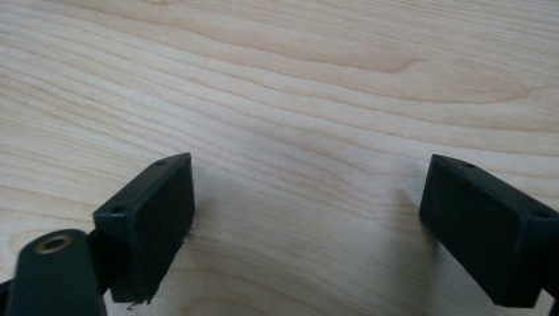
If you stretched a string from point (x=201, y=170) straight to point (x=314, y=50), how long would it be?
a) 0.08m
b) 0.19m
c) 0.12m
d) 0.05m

a

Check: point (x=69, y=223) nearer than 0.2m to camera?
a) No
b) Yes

b

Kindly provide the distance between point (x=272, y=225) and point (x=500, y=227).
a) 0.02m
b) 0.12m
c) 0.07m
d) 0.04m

c

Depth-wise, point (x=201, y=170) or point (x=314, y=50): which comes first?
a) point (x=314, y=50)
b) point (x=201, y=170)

b

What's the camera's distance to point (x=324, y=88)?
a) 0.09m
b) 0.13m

b

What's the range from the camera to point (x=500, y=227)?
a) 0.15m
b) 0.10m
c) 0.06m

c

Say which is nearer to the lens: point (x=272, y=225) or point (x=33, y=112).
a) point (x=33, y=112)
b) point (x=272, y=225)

b

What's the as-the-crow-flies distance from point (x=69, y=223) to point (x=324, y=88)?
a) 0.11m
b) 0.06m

a

